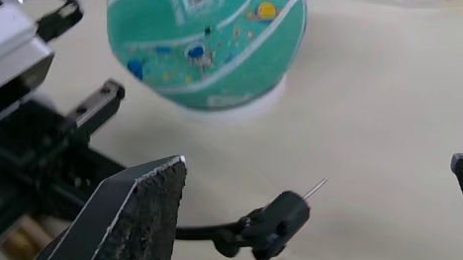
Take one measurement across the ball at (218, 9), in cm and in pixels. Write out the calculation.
Real span ≈ 15.2 cm
Endpoints: (108, 9), (306, 9)
Apparent span = 306 - 108 = 198 px
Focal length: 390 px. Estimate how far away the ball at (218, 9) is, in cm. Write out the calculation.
Depth = focal length × real span / apparent span = 390 × 15.2 / 198 = 29.9 cm
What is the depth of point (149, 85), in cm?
29.6
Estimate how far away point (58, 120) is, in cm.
19.4
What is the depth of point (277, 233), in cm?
16.7
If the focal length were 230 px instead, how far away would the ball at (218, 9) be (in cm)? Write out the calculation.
Depth = focal length × real span / apparent span = 230 × 15.2 / 198 = 17.7 cm
